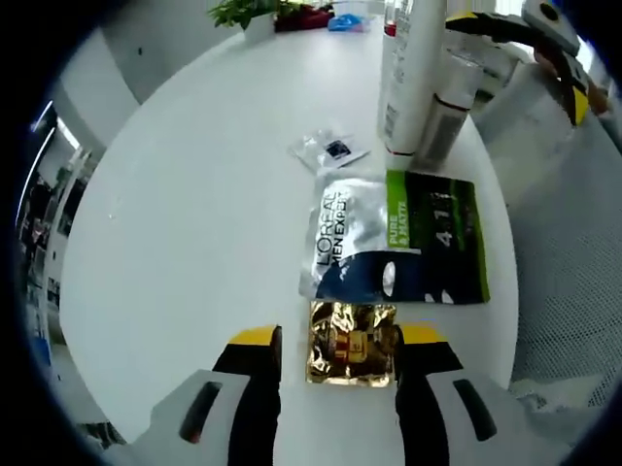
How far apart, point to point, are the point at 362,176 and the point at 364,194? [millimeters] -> roughly 21 mm
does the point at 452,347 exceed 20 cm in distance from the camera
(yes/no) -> no
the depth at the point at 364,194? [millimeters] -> The point at 364,194 sits about 173 mm away.
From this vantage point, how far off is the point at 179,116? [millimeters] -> I'd say 287 mm.
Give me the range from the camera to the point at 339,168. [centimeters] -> Looks like 18.7 cm.
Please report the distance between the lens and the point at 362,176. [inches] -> It's 7.1 in away.
